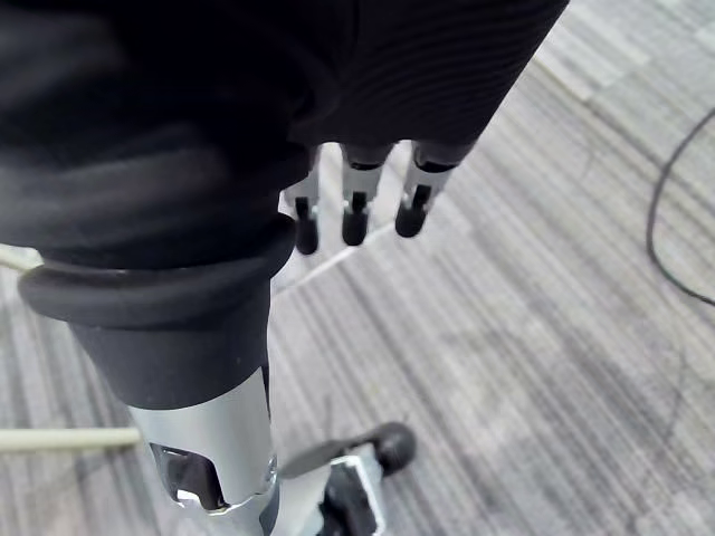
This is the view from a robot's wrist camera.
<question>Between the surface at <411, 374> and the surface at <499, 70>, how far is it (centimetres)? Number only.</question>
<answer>45.2</answer>
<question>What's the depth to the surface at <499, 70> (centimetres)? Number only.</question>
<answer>6.5</answer>
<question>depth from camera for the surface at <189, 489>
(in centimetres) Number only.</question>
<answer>9.5</answer>
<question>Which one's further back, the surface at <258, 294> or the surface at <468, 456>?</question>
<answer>surface at <468, 456></answer>
